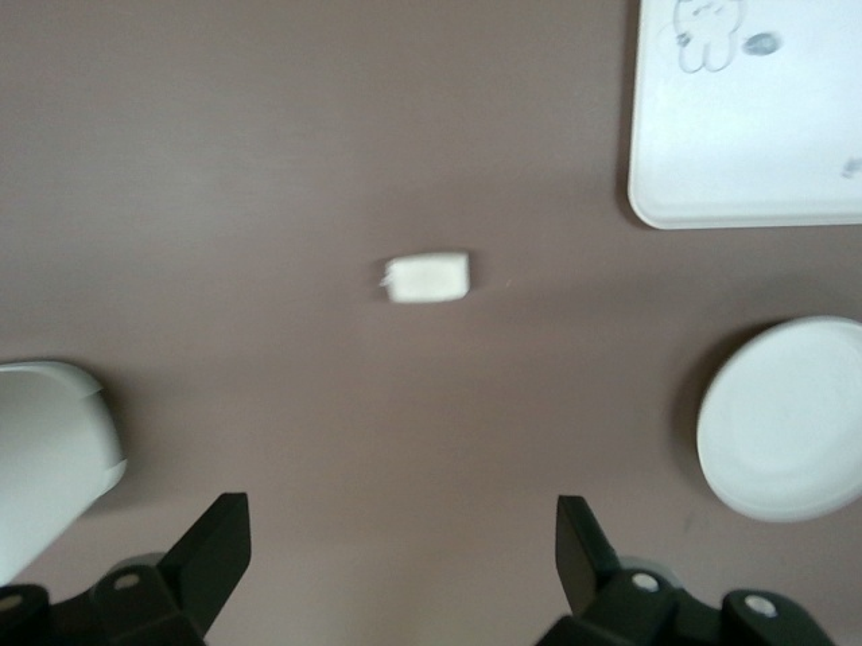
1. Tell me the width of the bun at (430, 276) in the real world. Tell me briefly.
4.0 centimetres
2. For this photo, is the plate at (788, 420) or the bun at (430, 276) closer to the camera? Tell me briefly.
The closer one is the bun.
